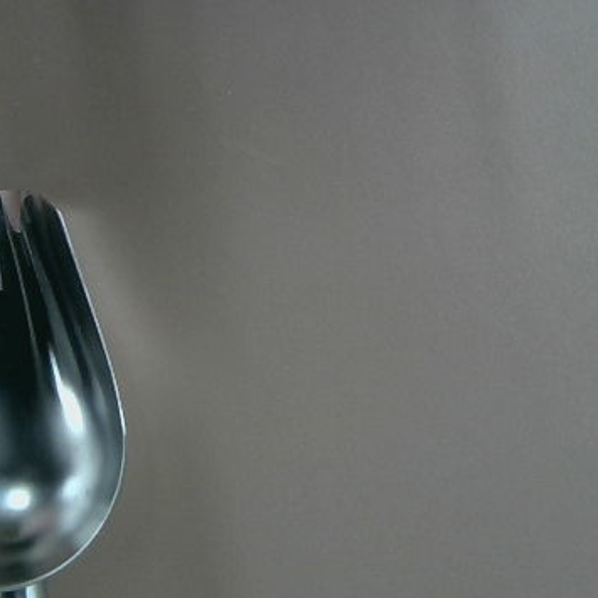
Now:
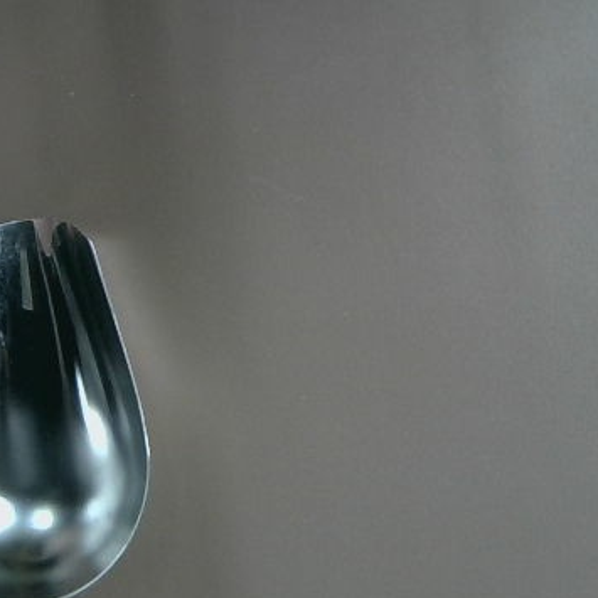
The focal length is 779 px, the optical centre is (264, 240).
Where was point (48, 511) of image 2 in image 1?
[23, 491]
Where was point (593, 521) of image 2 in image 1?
[587, 488]
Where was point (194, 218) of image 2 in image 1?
[168, 185]
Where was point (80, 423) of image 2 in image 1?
[54, 401]
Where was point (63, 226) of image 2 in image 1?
[30, 198]
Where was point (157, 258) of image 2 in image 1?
[131, 228]
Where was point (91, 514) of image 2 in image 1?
[69, 493]
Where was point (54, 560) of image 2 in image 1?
[31, 540]
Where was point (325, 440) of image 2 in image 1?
[310, 412]
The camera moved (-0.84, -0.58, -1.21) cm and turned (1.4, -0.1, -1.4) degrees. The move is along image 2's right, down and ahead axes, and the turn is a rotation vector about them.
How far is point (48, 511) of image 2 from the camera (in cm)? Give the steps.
Match in image 1: (23, 491)
Lens distortion: small
With the camera's turn undone = (23, 491) rotated by (-1.4, 0.1, 1.4) degrees = (16, 506)
Parallax in x = 16 - 48 = -32 px
Pixels from centre = 16 - 264 = -248 px
Depth = (focal length · move right - pixels from centre · move ahead) / parallax = (779 · (-0.84) - (-248) · (-1.21)) / (-32) = (-654.36 - 300.08) / (-32) = -954.44 / (-32) = 29.8 cm
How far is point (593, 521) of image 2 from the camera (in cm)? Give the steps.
Match in image 1: (587, 488)
Lens distortion: small
With the camera's turn undone = (587, 488) rotated by (-1.4, 0.1, 1.4) degrees = (585, 517)
Parallax in x = 585 - 593 = -8 px, too small to triangulate
Depth ≈ 32.3 cm
